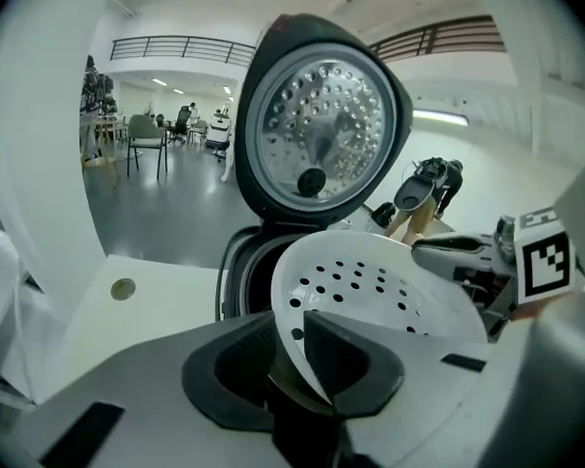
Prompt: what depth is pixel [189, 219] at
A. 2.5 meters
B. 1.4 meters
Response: B

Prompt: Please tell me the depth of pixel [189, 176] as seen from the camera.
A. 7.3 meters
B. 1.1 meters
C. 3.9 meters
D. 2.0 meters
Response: D

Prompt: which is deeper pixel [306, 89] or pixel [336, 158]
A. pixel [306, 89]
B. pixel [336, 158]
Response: B

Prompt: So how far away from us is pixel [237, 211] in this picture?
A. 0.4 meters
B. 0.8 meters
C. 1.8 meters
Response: C

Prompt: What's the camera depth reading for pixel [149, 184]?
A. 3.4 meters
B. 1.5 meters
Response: B

